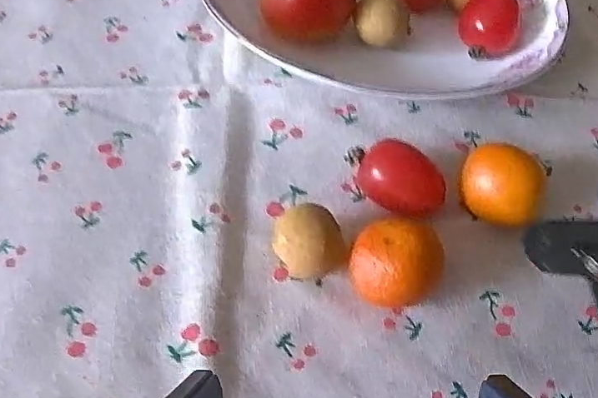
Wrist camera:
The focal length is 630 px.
Q: Compared with the red cherry tomato near (400,177), which side is the tan longan near (309,241) on in the image, left or right?
A: Left.
Q: is the tan longan near (309,241) down or up from the red cherry tomato near (400,177) in the photo? one word answer
A: Down.
Q: Robot gripper fingers open to 1 cm: is the tan longan near (309,241) too wide to fit between them? True or false?
A: True.
